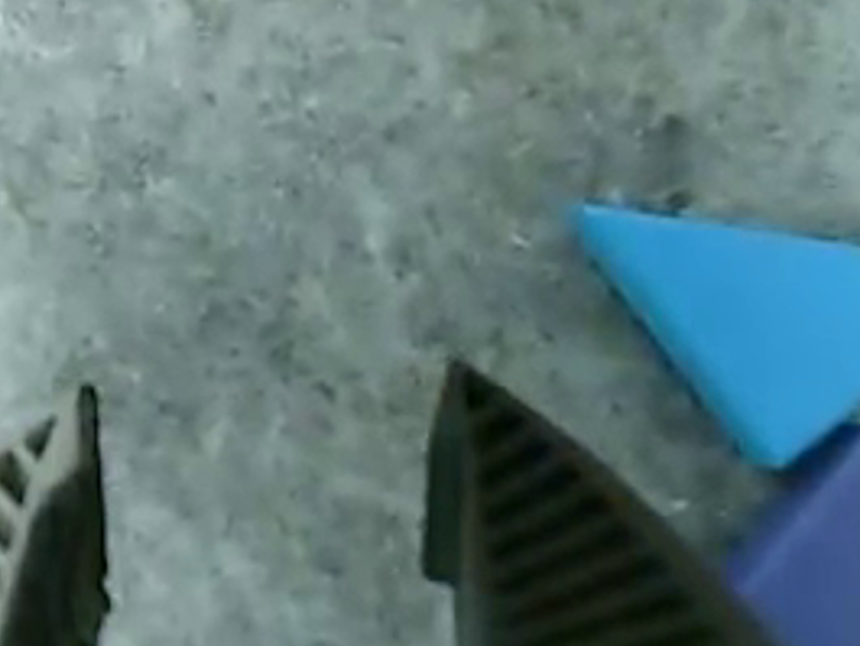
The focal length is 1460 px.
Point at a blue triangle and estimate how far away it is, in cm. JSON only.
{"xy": [780, 326], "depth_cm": 15.3}
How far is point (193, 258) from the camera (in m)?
0.159
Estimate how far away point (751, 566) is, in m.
0.148
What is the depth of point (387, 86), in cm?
16.3
